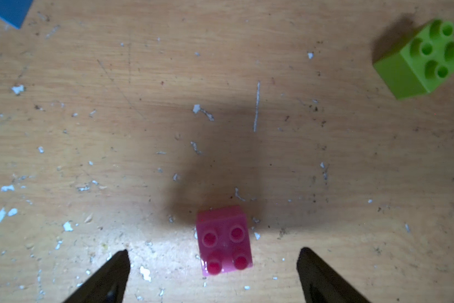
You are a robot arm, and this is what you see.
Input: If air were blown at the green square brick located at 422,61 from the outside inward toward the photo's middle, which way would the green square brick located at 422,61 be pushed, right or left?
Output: Left
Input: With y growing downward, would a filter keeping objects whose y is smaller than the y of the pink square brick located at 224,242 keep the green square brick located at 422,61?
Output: Yes
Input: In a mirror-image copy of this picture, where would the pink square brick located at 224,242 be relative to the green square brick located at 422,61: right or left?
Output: Right
